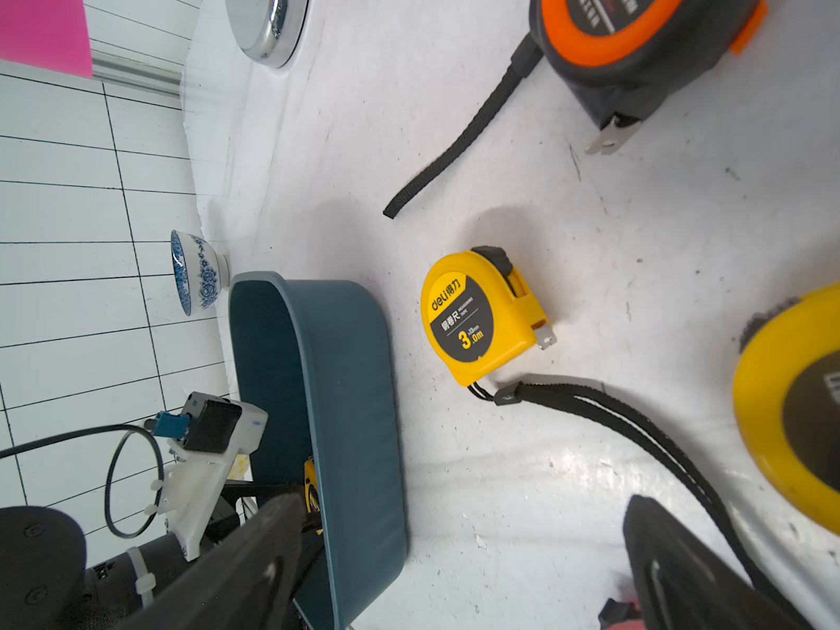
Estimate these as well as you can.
The strap at (527, 55), relative to the gripper: left side or right side? Tell me briefly. -> Right, I think.
In the direction the gripper is pointing, how far off is the strap at (527, 55)? A rough figure will do. Tell me briefly. -> The strap at (527, 55) is 109 millimeters ahead.
